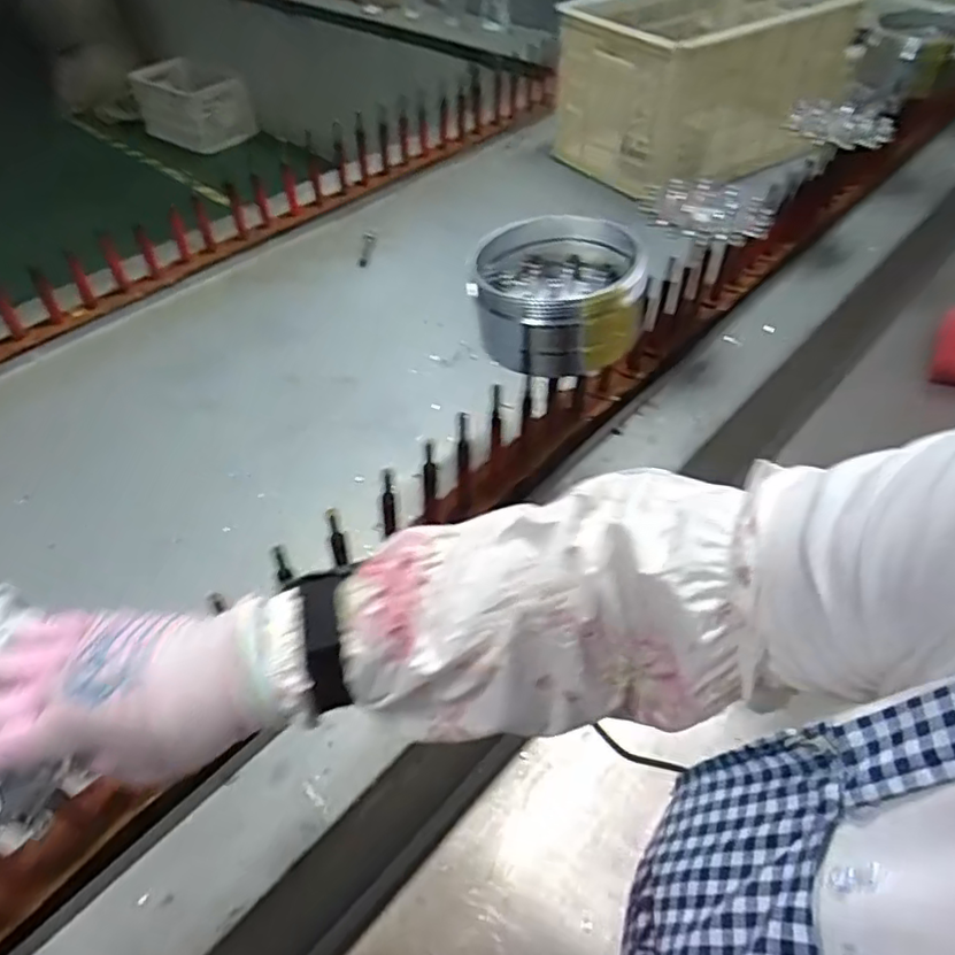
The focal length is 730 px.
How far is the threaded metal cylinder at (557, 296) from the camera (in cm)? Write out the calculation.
Edges: (467, 289), (646, 289)
Actual size ≈ 16.9 cm
Size in pixels = 646 − 467 = 179 px
Depth = focal length × actual size / size in pixels = 730 × 16.9 / 179 = 68.9 cm
